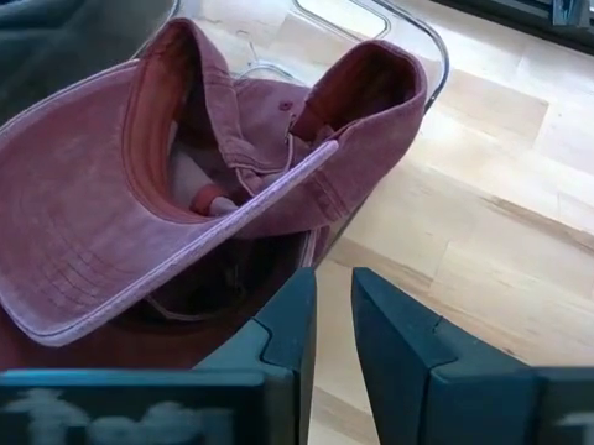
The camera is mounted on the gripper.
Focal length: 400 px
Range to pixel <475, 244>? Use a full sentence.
The range from the camera to pixel <475, 244> is 11.2 in.

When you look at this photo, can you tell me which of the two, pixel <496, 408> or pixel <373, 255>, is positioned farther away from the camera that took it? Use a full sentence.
Ranking pixel <496, 408> and pixel <373, 255> by depth, the farther comes out as pixel <373, 255>.

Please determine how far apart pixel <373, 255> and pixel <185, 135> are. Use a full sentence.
Measured point to point, pixel <373, 255> and pixel <185, 135> are 6.1 in apart.

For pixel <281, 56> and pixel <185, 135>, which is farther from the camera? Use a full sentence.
Of pixel <281, 56> and pixel <185, 135>, the one farther from the camera is pixel <281, 56>.

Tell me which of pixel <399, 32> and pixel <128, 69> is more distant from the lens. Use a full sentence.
In this photo, of pixel <399, 32> and pixel <128, 69>, the more distant one is pixel <399, 32>.

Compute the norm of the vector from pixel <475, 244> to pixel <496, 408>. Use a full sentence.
Between pixel <475, 244> and pixel <496, 408>, the distance is 10.4 in.

